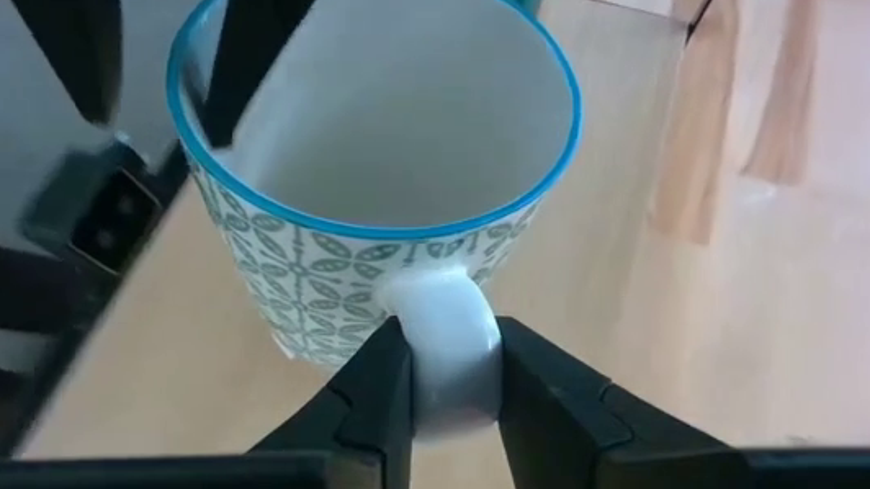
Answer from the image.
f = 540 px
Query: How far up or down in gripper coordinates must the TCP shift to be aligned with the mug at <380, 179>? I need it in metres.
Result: up 0.021 m
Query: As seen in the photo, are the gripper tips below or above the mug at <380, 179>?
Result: below
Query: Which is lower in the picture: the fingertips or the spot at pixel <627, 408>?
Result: the spot at pixel <627, 408>
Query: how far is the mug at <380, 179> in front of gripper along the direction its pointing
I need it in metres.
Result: 0.052 m
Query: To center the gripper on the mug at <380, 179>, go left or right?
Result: left
